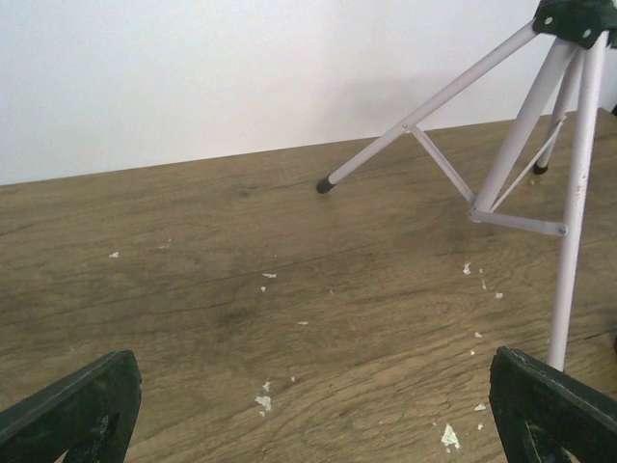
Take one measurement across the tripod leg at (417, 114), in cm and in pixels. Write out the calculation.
True size ≈ 29.8 cm
Endpoints: (317, 190), (532, 29)
Apparent size = sqrt((532 - 317)^2 + (190 - 29)^2) = 269 px
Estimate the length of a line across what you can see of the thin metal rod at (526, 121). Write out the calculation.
True size ≈ 18.7 cm
Endpoints: (482, 210), (566, 43)
Apparent size = sqrt((566 - 482)^2 + (210 - 43)^2) = 187 px
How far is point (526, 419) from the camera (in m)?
0.08
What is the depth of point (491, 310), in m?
0.41
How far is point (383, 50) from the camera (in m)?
0.53
